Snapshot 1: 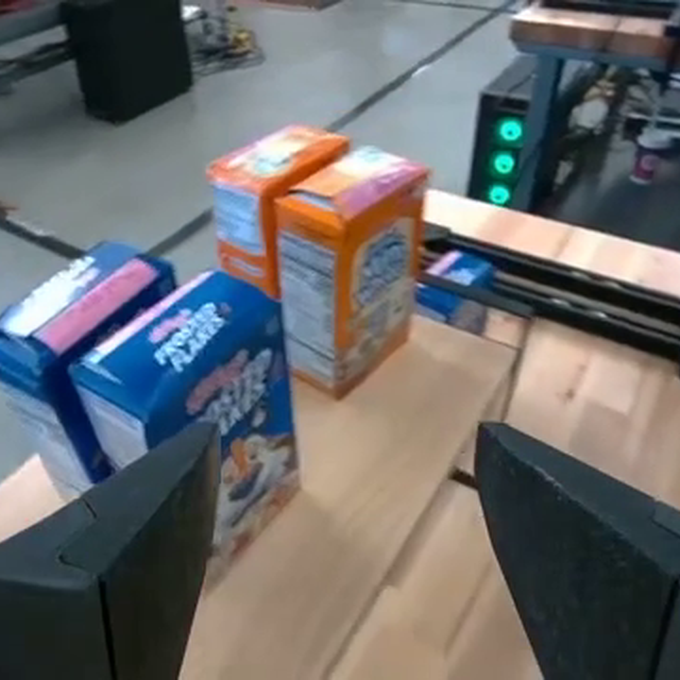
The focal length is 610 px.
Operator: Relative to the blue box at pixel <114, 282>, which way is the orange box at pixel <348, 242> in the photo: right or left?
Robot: Right.
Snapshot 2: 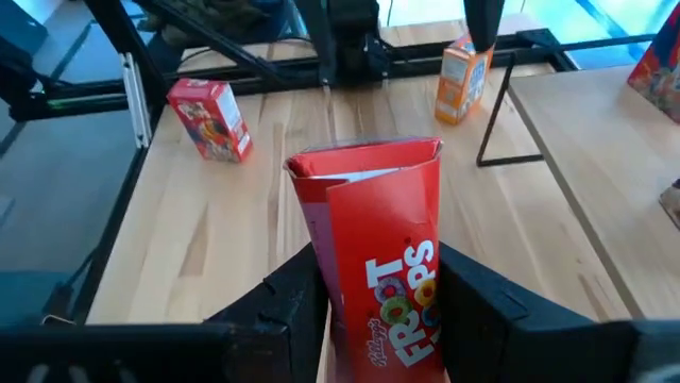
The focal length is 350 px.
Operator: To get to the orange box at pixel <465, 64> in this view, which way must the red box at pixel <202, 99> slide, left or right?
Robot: Right.
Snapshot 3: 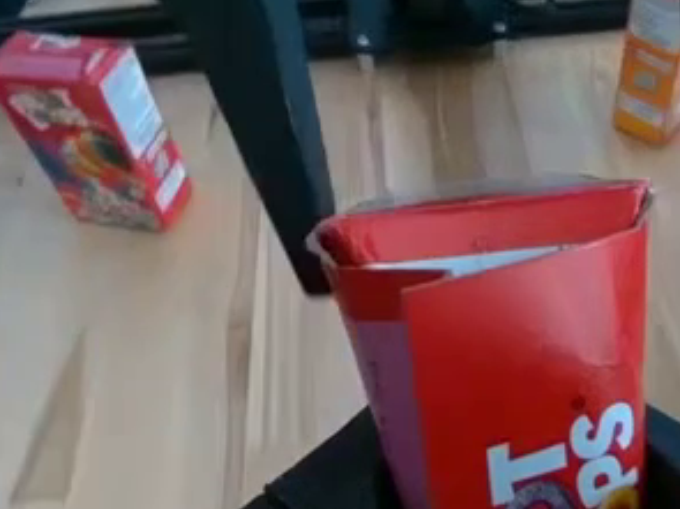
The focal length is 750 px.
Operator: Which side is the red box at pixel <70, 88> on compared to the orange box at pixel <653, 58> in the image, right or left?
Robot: Left.
